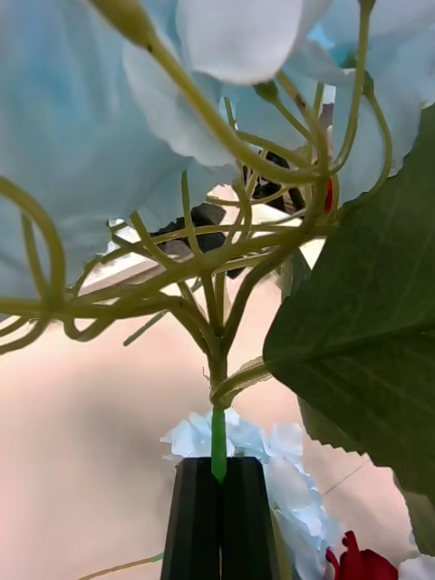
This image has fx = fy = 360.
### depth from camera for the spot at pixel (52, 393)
49 cm

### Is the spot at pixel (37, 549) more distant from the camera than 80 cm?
No

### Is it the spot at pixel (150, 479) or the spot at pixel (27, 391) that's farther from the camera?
The spot at pixel (27, 391)

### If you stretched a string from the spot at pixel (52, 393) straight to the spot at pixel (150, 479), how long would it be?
21 cm

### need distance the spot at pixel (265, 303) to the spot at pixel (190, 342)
13 cm

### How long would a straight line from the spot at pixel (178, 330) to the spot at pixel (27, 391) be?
23 cm

